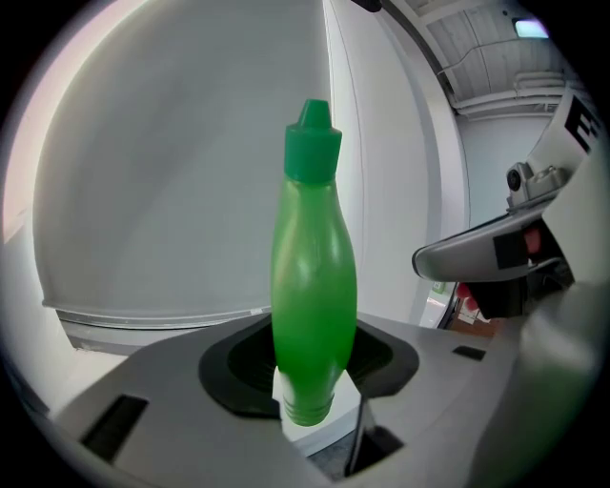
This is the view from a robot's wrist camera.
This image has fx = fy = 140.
**Question:** At which pixel can you see the bottle, and how far away, in inches? If something is missing from the image, reply 'null'.
**Answer:** [314, 287], 2.4 in

